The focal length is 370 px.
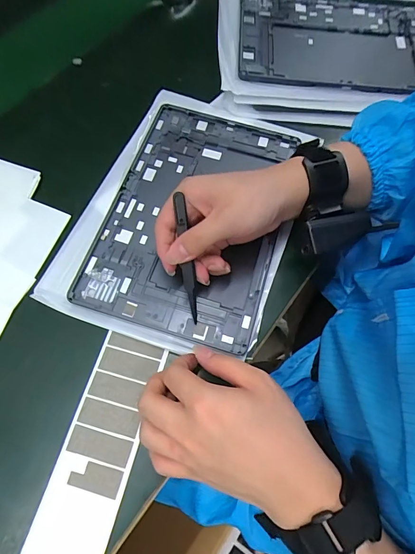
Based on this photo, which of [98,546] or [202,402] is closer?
[202,402]

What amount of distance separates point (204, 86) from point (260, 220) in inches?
9.58

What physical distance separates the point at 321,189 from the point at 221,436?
0.697ft

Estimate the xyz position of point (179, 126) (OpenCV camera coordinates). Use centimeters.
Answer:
(-3.2, -17.4, 42.4)

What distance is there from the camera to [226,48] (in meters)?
0.458

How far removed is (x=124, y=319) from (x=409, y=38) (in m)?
0.499

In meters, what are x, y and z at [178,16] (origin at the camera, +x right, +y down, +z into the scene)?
(-0.041, -0.367, 0.518)

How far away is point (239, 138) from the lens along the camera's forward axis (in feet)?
1.382

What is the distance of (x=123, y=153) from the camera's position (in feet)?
1.331

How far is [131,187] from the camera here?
1.259ft

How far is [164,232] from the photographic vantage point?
0.312 meters

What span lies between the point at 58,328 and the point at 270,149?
0.293 meters

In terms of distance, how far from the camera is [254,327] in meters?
0.329

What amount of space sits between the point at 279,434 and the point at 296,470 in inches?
0.89

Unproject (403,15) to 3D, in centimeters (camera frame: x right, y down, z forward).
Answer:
(25.9, -34.6, 48.5)

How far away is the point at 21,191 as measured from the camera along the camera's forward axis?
0.377m

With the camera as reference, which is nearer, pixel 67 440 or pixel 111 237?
pixel 67 440

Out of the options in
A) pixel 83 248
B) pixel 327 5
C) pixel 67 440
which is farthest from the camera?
pixel 327 5

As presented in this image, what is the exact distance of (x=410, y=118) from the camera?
312mm

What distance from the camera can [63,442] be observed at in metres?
0.291

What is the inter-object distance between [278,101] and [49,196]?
28.2 centimetres

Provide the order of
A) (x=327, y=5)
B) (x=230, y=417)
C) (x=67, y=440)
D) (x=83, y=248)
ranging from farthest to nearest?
(x=327, y=5) → (x=83, y=248) → (x=67, y=440) → (x=230, y=417)
